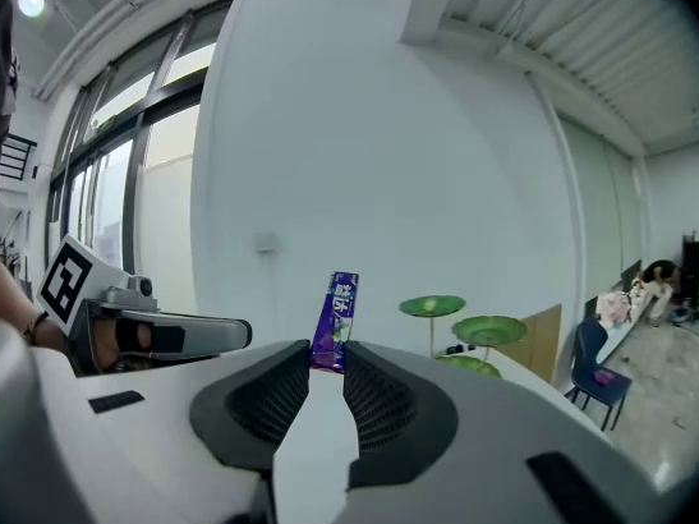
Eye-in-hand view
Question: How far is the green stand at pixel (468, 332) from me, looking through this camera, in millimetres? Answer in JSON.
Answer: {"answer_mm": 437}

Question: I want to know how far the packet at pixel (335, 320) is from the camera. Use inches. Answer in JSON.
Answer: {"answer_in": 4.7}

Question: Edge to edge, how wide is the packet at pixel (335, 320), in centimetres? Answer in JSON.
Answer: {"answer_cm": 2.0}

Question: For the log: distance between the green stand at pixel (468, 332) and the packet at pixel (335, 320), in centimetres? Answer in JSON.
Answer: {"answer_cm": 52.7}

